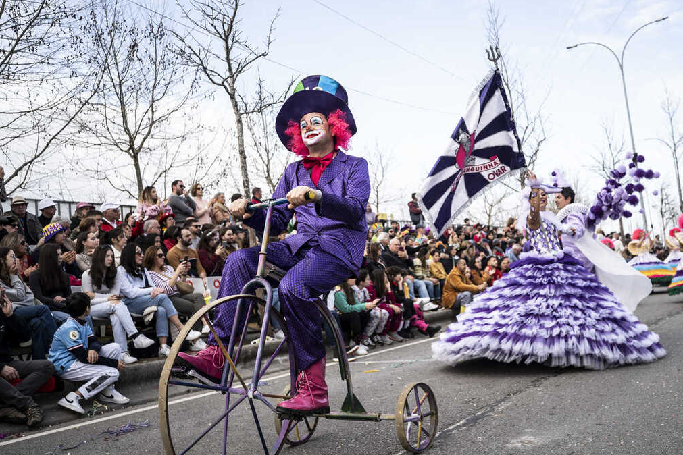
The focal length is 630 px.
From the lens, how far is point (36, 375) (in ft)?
20.3

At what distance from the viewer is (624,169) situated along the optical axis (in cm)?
742

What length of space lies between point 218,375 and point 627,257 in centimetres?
2283

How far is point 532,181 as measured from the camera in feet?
23.1

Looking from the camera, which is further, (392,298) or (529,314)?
(392,298)

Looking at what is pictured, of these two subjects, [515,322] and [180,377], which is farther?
[515,322]

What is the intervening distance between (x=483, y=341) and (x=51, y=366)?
4.27 metres

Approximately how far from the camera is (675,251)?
1658cm

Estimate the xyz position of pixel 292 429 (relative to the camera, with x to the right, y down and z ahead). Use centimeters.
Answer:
(-34, 145, 455)

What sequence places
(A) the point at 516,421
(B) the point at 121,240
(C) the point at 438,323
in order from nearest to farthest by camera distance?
(A) the point at 516,421, (B) the point at 121,240, (C) the point at 438,323

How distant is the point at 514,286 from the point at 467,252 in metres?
8.16

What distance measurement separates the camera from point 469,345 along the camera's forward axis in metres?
6.49

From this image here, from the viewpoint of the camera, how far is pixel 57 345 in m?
6.59

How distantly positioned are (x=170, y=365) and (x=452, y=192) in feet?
16.5

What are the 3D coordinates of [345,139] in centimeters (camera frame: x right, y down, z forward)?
(3, -60, 427)

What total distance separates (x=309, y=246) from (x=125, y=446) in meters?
2.20

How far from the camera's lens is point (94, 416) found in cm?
631

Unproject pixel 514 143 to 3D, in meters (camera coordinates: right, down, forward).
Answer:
(2.09, -1.02, 7.41)

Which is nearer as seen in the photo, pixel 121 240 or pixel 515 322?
pixel 515 322

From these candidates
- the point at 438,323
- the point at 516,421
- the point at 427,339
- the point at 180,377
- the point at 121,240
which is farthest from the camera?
the point at 438,323

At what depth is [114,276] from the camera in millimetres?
7999

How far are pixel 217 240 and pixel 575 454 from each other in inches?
310

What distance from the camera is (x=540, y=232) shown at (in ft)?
23.5
